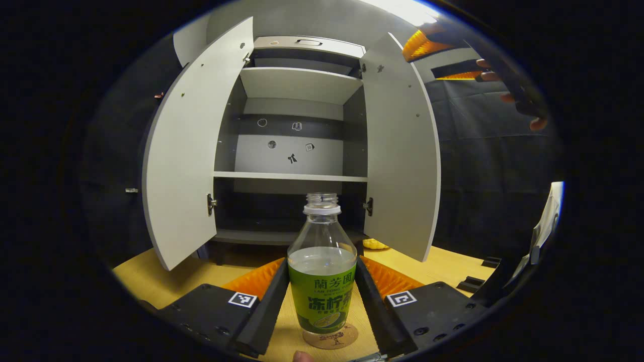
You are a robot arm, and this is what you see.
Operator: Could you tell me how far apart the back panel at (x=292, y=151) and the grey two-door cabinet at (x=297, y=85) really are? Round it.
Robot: Approximately 34 cm
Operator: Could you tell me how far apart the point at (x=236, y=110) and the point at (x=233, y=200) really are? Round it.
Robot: Approximately 43 cm
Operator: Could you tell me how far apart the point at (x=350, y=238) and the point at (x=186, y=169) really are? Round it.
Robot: Approximately 48 cm
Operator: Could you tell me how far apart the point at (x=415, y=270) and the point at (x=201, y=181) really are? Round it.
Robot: Approximately 71 cm
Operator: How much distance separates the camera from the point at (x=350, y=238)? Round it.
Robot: Approximately 46 cm
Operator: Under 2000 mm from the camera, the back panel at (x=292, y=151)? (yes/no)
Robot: Yes
